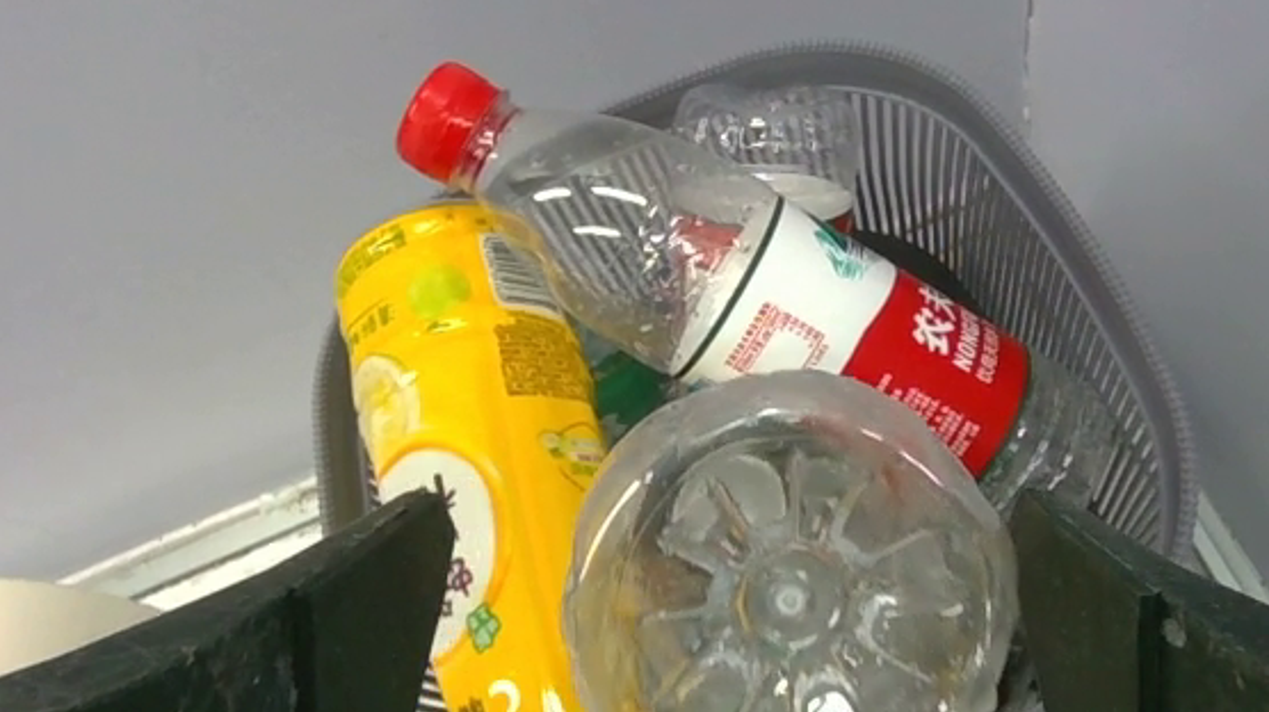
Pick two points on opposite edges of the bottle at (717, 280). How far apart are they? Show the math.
True size ≈ 20.6 cm
Endpoints: (416, 93), (1061, 495)
Size in pixels = √((1061 - 416)² + (495 - 93)²) = 760 px
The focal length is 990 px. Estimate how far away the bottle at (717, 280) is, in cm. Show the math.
Depth = focal length × true size / size in pixels = 990 × 20.6 / 760 = 26.8 cm
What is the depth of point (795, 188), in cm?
32.1
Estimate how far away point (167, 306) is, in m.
0.50
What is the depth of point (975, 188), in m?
0.34
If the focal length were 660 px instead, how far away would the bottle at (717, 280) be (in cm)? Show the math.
Depth = focal length × true size / size in pixels = 660 × 20.6 / 760 = 17.9 cm
